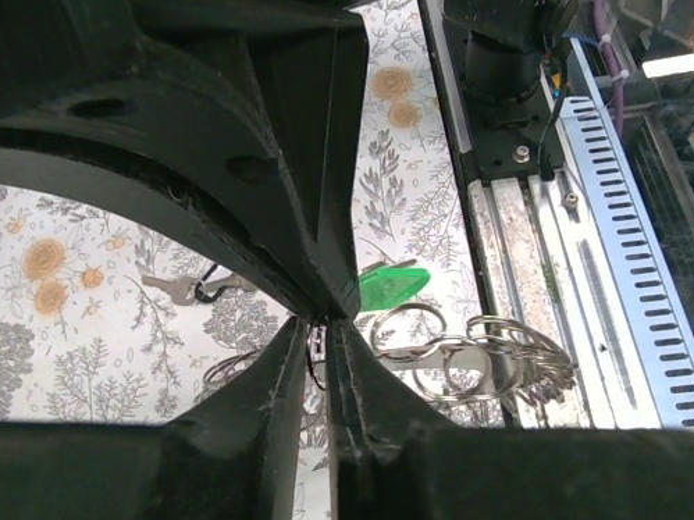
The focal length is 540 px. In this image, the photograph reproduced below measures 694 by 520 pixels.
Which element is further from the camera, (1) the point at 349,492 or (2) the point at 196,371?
(2) the point at 196,371

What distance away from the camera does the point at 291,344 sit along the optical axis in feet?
0.382

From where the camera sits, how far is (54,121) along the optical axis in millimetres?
61

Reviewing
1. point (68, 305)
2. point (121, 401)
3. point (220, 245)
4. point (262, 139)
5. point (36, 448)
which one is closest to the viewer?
point (36, 448)

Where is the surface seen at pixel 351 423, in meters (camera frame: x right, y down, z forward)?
(0.001, 0.023, 0.076)

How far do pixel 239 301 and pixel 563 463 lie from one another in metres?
0.411

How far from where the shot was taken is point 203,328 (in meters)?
0.424

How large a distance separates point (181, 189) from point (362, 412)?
0.049 metres

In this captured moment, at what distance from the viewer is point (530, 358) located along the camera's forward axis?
387mm

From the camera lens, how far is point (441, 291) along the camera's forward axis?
1.369 feet

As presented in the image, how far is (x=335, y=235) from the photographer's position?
0.457ft

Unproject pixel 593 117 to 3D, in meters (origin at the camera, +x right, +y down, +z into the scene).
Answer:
(0.212, -0.123, 0.471)

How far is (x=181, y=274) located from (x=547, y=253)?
0.965ft

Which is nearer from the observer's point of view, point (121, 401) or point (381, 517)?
point (381, 517)

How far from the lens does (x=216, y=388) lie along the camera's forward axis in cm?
40.2

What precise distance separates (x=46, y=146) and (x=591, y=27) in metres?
0.565

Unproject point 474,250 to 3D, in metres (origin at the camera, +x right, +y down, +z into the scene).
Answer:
(0.103, -0.007, 0.441)

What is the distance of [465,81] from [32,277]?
1.375ft

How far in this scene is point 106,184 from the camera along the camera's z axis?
0.086 meters

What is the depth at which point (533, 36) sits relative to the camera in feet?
1.261

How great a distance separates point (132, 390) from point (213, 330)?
0.076 m

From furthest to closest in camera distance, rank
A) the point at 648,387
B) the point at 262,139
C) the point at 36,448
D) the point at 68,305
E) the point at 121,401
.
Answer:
the point at 68,305
the point at 121,401
the point at 648,387
the point at 262,139
the point at 36,448

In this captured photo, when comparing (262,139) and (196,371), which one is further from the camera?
(196,371)
